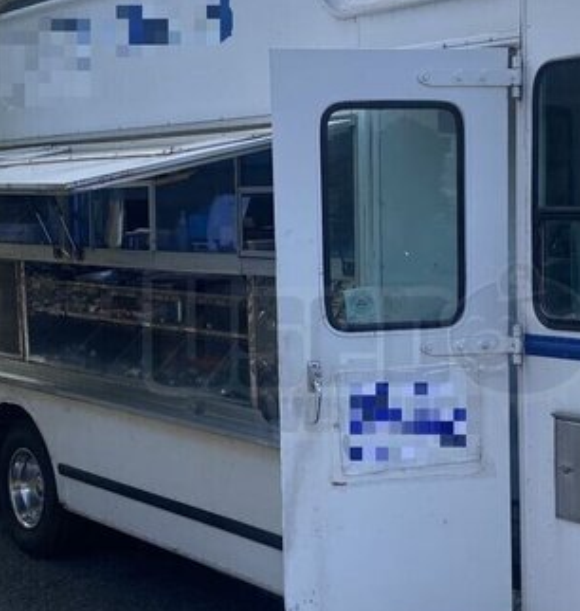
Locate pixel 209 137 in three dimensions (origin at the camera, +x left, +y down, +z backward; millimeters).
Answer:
(321, -672, -5344)

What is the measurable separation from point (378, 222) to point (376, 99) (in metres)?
0.39

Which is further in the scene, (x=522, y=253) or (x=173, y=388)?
(x=173, y=388)

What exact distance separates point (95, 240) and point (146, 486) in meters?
1.25

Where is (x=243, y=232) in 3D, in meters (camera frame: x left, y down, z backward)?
(0.18, -0.29, -5.28)

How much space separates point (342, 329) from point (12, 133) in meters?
3.60

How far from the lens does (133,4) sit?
615 centimetres

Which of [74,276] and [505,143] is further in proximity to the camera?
[74,276]

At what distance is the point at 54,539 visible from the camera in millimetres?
6965

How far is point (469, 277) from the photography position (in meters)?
4.09

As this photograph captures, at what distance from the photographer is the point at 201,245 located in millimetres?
5620

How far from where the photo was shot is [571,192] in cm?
392

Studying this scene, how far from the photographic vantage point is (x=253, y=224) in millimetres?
5258

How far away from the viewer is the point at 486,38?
4.14 metres

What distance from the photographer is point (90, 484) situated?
6.43 meters

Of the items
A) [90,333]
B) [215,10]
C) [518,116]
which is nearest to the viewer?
[518,116]

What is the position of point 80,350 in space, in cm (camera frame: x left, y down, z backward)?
(106, 23, -678)

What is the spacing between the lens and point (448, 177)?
4.08 meters

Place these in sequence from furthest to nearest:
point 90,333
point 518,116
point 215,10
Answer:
point 90,333 → point 215,10 → point 518,116

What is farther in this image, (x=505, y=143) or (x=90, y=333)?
(x=90, y=333)

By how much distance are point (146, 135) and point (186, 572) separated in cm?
234

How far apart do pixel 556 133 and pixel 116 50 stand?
2.87m

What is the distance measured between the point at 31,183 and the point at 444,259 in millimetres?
1976
